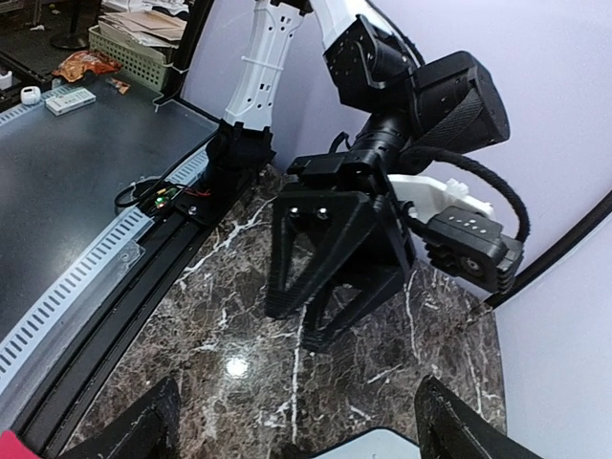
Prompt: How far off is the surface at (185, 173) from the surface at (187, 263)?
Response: 19.1 cm

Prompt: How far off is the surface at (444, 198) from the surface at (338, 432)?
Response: 35.5 cm

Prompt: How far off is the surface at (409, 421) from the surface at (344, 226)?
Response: 42.9 cm

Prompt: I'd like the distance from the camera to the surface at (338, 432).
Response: 37.8 cm

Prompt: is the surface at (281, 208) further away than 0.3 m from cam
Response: no

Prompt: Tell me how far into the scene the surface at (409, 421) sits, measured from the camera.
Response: 43.5 cm

